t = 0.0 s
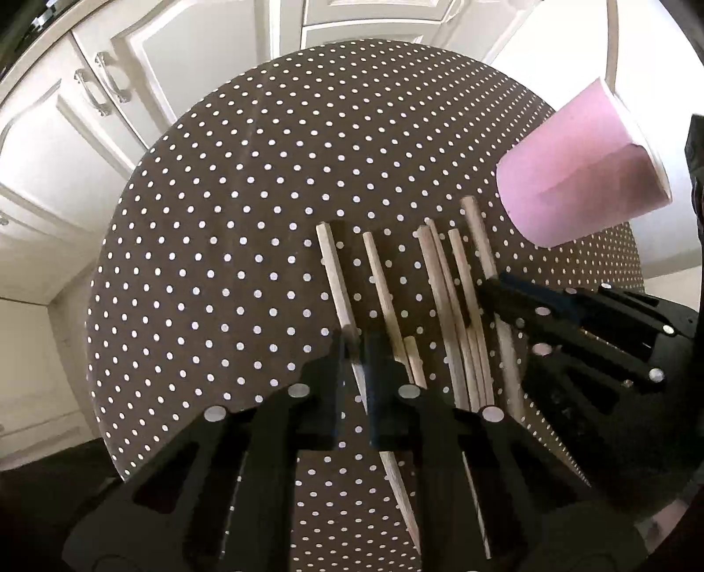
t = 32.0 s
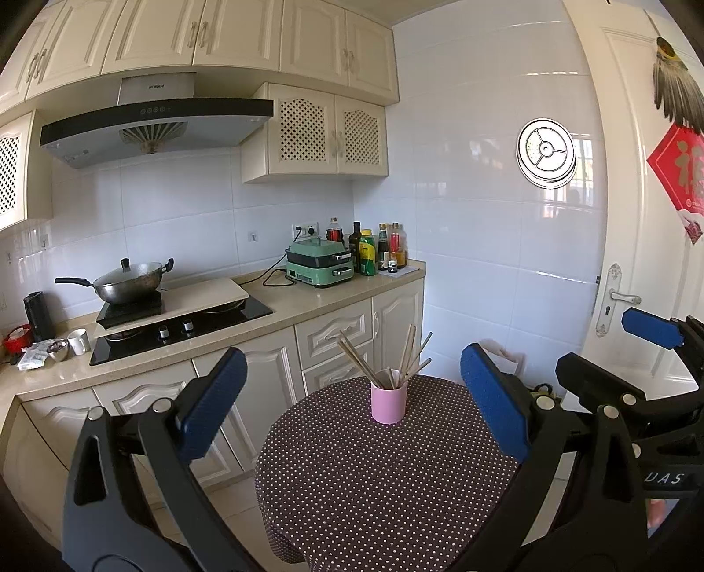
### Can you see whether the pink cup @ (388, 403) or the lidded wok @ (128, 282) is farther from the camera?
The lidded wok

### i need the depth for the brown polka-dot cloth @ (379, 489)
373 mm

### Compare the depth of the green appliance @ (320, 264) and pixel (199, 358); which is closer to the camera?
Pixel (199, 358)

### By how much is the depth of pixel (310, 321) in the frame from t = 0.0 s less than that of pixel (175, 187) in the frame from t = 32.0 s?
924 mm

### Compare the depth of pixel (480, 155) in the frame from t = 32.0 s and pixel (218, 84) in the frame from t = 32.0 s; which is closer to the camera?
Pixel (218, 84) in the frame from t = 32.0 s

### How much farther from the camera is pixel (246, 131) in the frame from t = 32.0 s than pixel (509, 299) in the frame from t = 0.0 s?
847 mm

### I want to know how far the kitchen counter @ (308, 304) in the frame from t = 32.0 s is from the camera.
1067 mm

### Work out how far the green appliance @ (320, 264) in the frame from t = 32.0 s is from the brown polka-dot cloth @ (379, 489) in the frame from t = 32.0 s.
946 mm

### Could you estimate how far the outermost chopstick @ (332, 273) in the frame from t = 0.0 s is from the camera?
126 mm

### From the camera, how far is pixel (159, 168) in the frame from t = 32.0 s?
970 mm

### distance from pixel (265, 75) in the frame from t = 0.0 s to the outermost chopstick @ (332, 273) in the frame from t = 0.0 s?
147 mm

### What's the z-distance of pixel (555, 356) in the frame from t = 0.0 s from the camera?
66 mm

